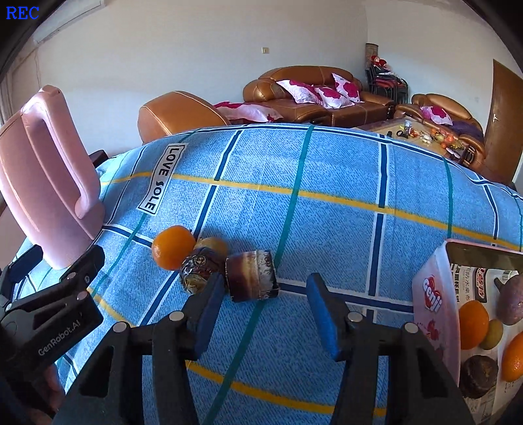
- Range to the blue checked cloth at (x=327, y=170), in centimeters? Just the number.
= 17.2
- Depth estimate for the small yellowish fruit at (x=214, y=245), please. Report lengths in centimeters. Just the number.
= 15.1
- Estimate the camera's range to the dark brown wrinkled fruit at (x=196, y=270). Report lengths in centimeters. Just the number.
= 12.8
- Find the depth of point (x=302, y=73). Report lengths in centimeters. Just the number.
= 196.7
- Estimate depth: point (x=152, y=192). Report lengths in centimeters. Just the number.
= 21.8
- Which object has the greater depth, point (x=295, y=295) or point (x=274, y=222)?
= point (x=274, y=222)
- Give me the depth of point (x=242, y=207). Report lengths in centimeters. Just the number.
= 18.2
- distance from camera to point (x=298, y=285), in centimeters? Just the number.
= 14.3
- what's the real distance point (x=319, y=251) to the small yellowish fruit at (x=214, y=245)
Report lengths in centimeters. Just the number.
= 8.2
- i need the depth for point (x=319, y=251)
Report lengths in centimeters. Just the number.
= 15.6
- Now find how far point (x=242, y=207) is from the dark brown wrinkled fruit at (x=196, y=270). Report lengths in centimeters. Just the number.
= 7.6
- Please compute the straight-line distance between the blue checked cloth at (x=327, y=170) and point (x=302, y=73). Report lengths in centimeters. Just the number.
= 261.7
